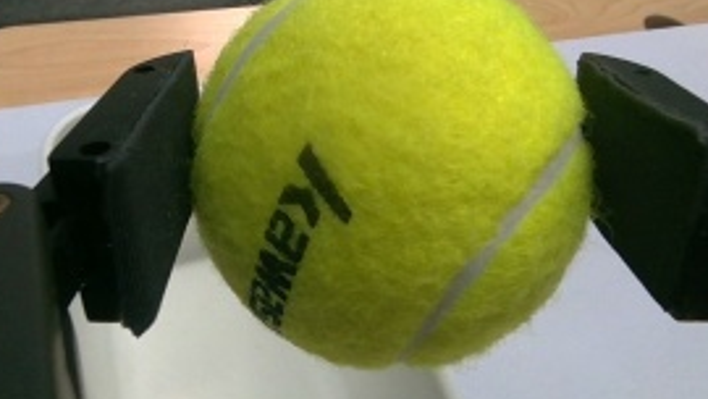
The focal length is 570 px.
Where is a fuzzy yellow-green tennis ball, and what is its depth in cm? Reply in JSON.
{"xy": [392, 161], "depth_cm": 6.2}
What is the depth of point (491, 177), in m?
0.064
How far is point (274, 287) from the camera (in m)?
0.071
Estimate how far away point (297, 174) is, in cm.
6.5
